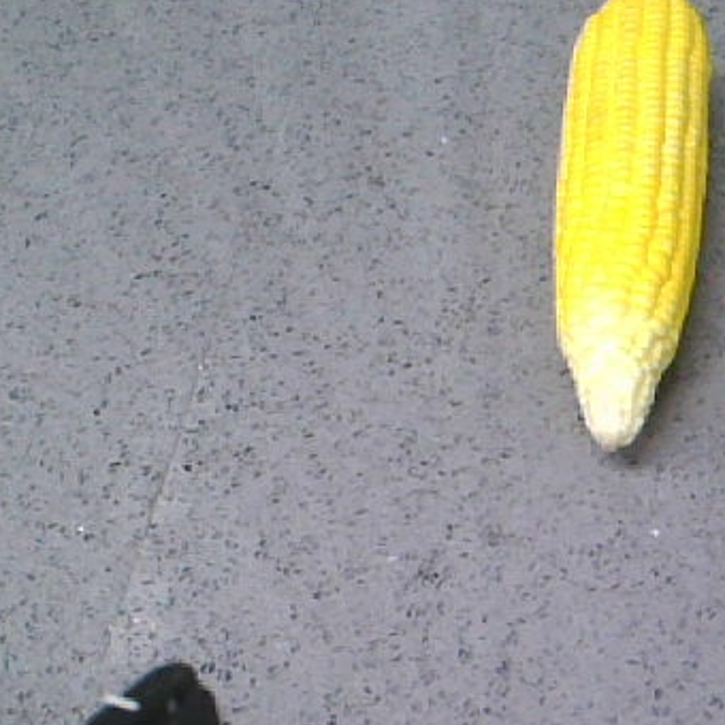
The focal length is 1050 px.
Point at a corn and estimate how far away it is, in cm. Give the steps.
Position in the image: (634, 139)
Edge pixels: (556, 210), (700, 225)
Size in pixels = √((700 - 556)² + (225 - 210)²) = 145 px
Real size ≈ 4.5 cm
Depth = focal length · real size / size in pixels = 1050 · 4.5 / 145 = 32.6 cm
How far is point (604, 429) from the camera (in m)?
0.299
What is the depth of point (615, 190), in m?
0.322
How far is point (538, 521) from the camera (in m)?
0.308
